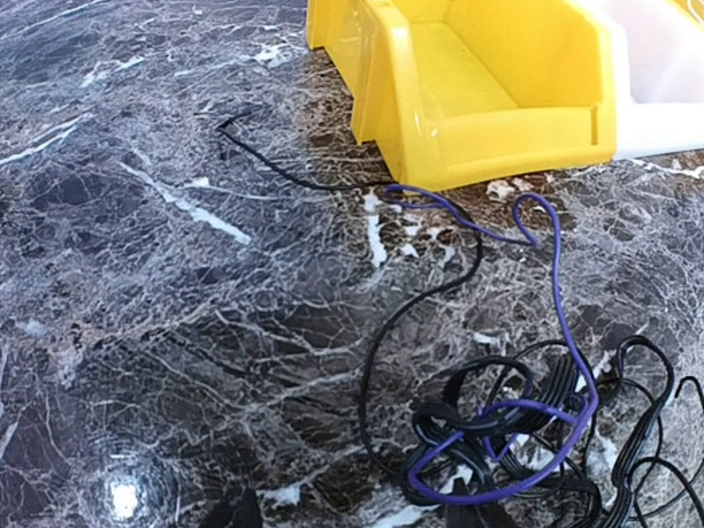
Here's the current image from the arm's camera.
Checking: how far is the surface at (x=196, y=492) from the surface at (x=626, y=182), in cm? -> 26.8cm
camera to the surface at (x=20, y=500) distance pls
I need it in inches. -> 4.8in
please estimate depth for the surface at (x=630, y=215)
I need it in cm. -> 22.3cm
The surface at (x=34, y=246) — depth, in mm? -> 176mm
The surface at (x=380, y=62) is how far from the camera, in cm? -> 17.0cm
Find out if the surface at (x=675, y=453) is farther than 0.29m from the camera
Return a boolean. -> False
